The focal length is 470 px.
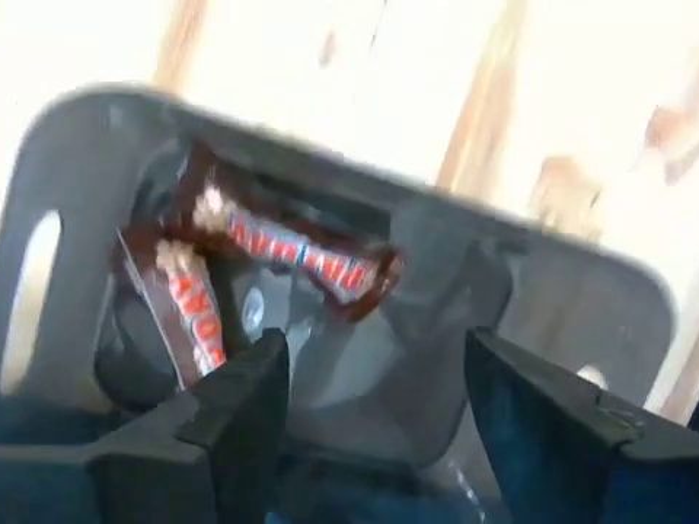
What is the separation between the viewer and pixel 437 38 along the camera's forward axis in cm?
20.0

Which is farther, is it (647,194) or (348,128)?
(647,194)

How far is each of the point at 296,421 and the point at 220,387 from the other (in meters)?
0.160

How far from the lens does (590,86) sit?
216mm

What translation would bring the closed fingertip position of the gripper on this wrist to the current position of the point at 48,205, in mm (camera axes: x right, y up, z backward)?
(-93, 36, -22)

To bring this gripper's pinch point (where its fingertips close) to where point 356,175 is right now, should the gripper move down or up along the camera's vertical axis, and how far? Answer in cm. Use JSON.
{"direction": "up", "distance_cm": 5.8}

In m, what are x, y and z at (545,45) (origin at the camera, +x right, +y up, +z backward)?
(0.086, 0.095, -0.209)

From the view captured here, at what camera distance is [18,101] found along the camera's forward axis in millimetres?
178

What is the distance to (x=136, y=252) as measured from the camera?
0.566 feet

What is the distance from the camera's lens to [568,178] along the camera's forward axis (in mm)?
224

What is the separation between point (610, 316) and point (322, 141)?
0.172 metres

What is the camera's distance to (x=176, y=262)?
0.173 metres

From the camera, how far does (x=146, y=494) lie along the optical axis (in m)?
0.043

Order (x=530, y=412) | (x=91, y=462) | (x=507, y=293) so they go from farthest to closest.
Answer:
(x=507, y=293), (x=530, y=412), (x=91, y=462)

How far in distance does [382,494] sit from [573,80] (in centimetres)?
21.3

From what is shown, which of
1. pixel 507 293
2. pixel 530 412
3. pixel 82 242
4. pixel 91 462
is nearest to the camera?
pixel 91 462

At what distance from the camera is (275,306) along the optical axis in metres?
0.210

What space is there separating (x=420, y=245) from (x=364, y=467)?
0.376 feet

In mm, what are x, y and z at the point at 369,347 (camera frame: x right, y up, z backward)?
(9, -40, -223)

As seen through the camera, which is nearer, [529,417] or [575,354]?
[529,417]

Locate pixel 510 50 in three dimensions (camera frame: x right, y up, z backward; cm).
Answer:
(7.0, 9.2, -20.7)

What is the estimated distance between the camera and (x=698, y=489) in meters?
0.046

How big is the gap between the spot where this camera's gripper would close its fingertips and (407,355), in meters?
0.122

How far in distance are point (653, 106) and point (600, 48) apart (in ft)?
0.127

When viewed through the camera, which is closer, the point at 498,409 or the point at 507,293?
the point at 498,409

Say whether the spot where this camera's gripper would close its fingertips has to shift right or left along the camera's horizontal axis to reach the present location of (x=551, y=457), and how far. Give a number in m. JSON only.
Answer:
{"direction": "right", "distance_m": 0.024}

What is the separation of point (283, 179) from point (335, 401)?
107mm
